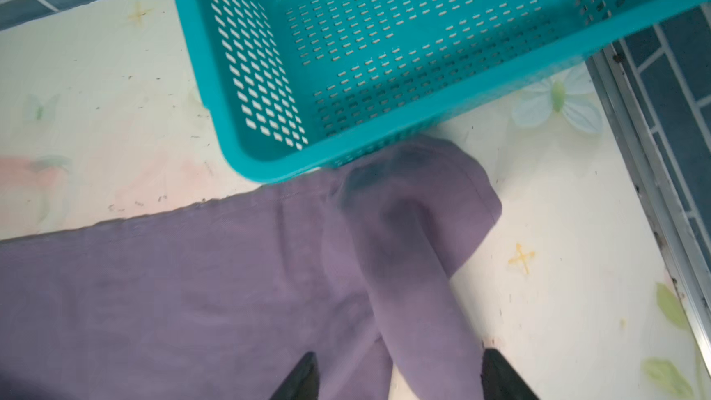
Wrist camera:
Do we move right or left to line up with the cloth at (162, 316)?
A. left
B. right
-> A.
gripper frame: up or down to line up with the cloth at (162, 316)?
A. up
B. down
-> B.
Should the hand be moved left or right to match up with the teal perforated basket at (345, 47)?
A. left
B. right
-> A.
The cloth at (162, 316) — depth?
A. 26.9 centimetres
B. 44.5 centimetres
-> A.
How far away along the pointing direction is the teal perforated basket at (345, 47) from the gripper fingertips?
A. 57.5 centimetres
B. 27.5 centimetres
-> B.
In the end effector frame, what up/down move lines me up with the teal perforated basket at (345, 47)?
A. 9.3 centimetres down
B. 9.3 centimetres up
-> B.
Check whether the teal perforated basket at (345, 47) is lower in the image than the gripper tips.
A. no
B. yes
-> A.
